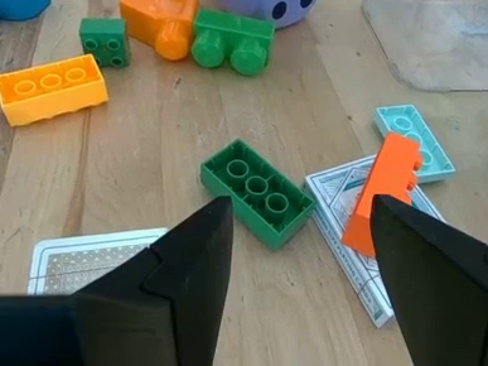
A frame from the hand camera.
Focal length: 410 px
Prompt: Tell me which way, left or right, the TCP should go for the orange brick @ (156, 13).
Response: That's left.

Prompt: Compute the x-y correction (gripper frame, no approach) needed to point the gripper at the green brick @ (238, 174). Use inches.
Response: Aligning the claw with the green brick @ (238, 174) in the gripper's frame takes 1.0 inches to the left and 2.0 inches down.

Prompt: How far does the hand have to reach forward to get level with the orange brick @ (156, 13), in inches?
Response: About 9.5 inches along the axis.

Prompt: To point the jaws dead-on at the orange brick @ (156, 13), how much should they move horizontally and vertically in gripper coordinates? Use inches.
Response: Go 3.7 inches to the left and 1.5 inches up.

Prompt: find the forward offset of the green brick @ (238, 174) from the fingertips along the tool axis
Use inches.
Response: 5.0 inches or so.

